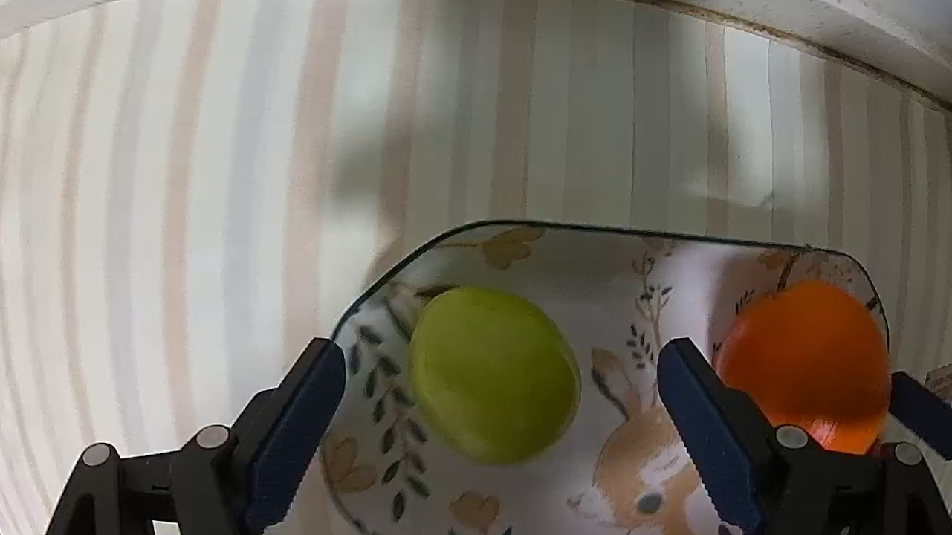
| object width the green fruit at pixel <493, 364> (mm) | 49 |
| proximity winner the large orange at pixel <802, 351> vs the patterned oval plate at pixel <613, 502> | large orange |
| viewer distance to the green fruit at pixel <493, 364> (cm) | 11.9 |
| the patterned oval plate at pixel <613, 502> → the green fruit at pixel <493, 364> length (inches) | 4.6 |
